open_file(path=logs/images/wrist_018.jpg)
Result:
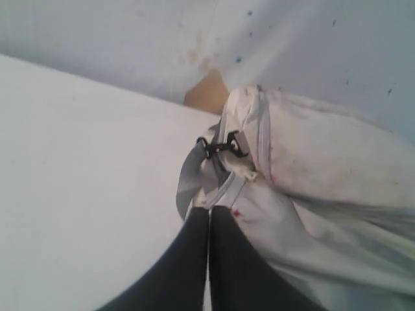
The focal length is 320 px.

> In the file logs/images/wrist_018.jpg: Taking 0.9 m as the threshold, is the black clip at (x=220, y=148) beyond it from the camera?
No
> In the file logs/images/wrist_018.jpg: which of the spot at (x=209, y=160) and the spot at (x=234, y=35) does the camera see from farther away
The spot at (x=234, y=35)
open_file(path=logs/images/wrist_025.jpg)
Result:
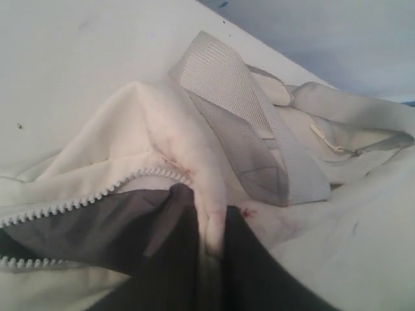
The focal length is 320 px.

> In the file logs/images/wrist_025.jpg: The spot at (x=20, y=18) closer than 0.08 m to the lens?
No
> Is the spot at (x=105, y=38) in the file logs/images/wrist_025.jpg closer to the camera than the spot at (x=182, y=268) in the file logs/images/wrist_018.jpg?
No
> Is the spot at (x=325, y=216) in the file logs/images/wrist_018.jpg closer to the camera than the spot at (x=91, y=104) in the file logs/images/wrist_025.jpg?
No
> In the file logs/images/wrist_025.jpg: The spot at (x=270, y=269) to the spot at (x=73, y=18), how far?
Roughly 0.211 m
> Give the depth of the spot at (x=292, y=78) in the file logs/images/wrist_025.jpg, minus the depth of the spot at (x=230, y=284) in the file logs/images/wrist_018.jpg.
0.350 m
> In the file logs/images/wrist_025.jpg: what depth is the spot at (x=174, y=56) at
Roughly 0.280 m
